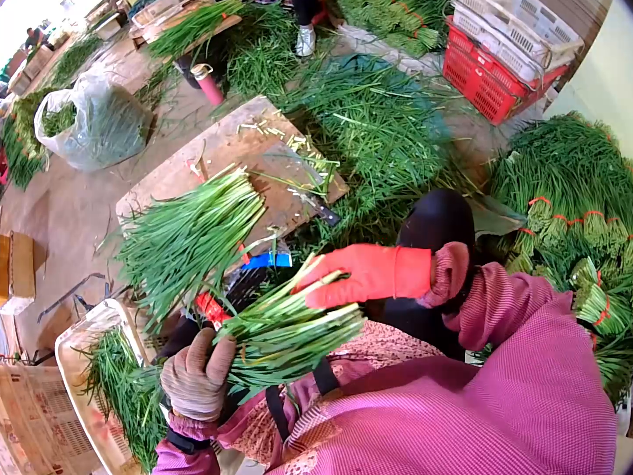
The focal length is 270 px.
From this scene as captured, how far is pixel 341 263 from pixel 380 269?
0.050 metres

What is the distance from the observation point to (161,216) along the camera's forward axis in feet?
2.068

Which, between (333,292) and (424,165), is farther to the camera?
(424,165)

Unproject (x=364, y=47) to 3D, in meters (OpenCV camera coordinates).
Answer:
(0.294, -1.027, 1.186)

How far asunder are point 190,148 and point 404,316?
732 mm

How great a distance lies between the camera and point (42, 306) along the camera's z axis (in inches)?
38.96

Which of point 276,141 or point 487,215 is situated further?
point 487,215

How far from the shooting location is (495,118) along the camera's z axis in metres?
0.944

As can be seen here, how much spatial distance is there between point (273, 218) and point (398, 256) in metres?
0.410

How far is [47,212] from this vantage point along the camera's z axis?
3.905 ft

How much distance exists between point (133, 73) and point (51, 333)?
198.4 cm

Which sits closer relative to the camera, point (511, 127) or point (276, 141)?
point (276, 141)

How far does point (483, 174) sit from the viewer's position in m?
0.954

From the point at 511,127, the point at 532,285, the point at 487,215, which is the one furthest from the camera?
the point at 511,127

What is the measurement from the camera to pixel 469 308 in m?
0.264

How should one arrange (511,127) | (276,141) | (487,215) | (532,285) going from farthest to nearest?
(511,127)
(487,215)
(276,141)
(532,285)

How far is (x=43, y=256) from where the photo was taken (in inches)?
43.08

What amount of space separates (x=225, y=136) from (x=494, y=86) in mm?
1094

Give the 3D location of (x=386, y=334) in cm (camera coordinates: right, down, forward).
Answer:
(13.1, 17.7, 46.2)

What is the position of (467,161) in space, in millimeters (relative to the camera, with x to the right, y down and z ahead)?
(648, -315, 978)

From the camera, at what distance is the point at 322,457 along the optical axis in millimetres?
214

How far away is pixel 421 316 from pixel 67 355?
107.2cm

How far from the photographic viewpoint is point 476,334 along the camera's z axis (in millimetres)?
264
